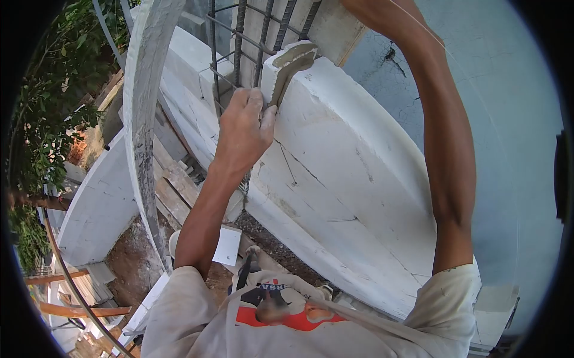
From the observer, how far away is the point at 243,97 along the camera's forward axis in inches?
10.43

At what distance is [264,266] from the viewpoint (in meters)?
1.320

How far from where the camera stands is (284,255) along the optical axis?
10.005ft

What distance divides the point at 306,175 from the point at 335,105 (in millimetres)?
230

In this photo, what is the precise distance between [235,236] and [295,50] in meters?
1.193

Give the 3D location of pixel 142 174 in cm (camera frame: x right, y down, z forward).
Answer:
(-23.3, -0.6, 22.8)

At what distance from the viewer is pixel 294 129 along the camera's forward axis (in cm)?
34.0

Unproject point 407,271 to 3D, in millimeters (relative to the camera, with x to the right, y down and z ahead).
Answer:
(374, 294, 432)

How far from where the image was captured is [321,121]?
0.269m

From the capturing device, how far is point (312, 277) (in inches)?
118.15

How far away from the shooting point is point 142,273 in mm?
2481

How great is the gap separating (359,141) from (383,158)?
1.68 inches

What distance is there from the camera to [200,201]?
0.898ft

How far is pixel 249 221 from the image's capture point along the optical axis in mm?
3049

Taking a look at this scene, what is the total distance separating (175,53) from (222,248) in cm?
118.1

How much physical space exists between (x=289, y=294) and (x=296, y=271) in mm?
2959

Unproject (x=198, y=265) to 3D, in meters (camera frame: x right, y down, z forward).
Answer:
(-0.162, 0.159, 0.280)

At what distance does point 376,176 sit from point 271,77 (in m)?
0.219
